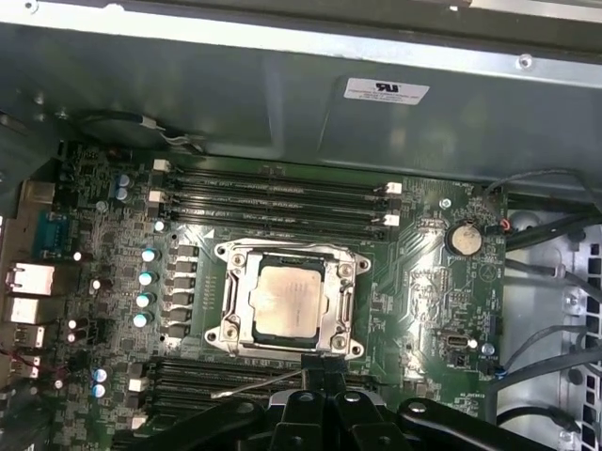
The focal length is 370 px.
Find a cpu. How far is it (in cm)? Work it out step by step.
Pixel: (291, 298)
Endpoints: (249, 299), (319, 304)
Apparent size = √((319 − 249)² + (304 − 299)²) = 70 px
Physical size ≈ 4.5 cm
Distance = focal length × physical size / apparent size = 370 × 4.5 / 70 = 23.8 cm
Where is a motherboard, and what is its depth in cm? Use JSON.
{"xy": [423, 282], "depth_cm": 25.1}
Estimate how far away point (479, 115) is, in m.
0.15
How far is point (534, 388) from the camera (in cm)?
26.2
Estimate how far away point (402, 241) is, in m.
0.25
